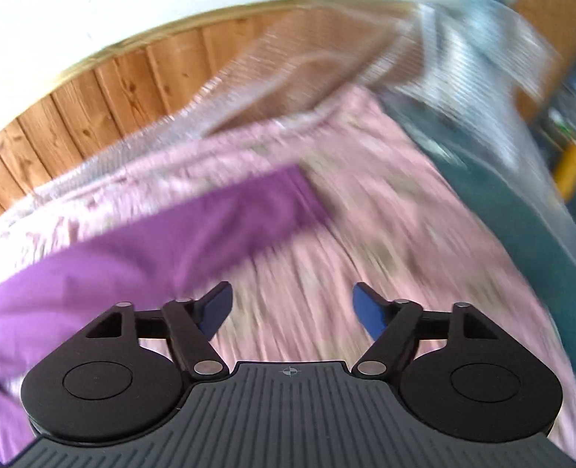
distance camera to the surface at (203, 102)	39.3 centimetres
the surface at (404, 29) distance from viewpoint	38.2 centimetres
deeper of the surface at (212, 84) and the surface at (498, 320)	the surface at (212, 84)
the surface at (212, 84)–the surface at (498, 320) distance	49.9 centimetres
